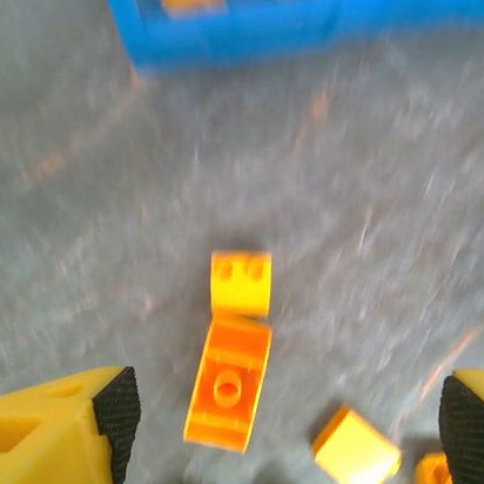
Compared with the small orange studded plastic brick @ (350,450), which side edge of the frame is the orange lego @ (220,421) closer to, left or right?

left

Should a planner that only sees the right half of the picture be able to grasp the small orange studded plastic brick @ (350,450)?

yes

